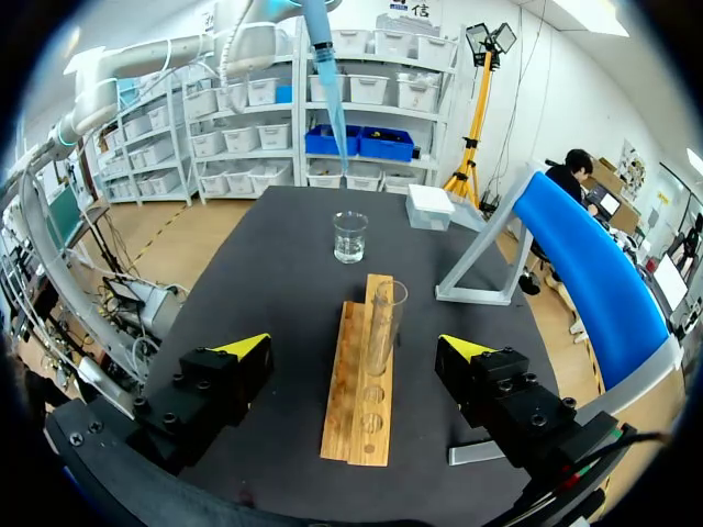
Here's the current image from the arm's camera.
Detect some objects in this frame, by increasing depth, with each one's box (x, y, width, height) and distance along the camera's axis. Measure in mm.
white storage bin: [185, 89, 32, 31]; 1347 mm
white storage bin: [398, 80, 40, 33]; 1353 mm
white storage bin: [348, 75, 41, 29]; 1382 mm
white storage bin: [247, 78, 31, 28]; 1425 mm
white storage bin: [309, 75, 36, 27]; 1431 mm
blue plastic bin: [305, 125, 59, 32]; 1604 mm
blue plastic bin: [360, 127, 54, 35]; 1612 mm
white storage bin: [192, 131, 32, 26]; 1665 mm
white storage bin: [222, 126, 37, 27]; 1675 mm
white storage bin: [257, 124, 34, 26]; 1702 mm
white storage bin: [249, 160, 43, 35]; 1967 mm
white storage bin: [308, 160, 35, 29]; 2064 mm
white storage bin: [346, 161, 36, 30]; 2091 mm

